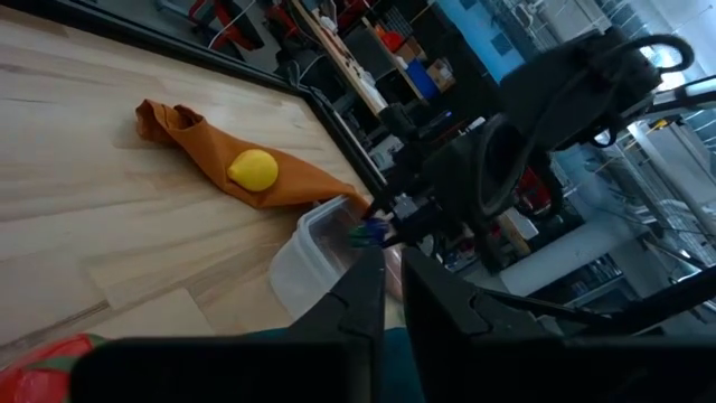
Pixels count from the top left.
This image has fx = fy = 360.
If you set aside whichever of the yellow fruit seen at (252, 171) and the red tomato seen at (36, 378) is farther from the camera, is the red tomato seen at (36, 378) what remains?
(A) no
(B) yes
(B) yes
If y counts upward from the bottom of the image, does min(y of the red tomato seen at (36, 378), y of the yellow fruit seen at (252, 171)) equal the y of the red tomato seen at (36, 378)?
(A) no
(B) yes
(B) yes
A helper must lay a rope straight from the camera to one object. Which requires the shortest rope, the red tomato seen at (36, 378) or the yellow fruit seen at (252, 171)?
(A) the red tomato
(B) the yellow fruit
(A) the red tomato
Sharing only one half of the picture, left or right, which half would mostly leave out the red tomato seen at (36, 378)?
(A) left
(B) right
(B) right
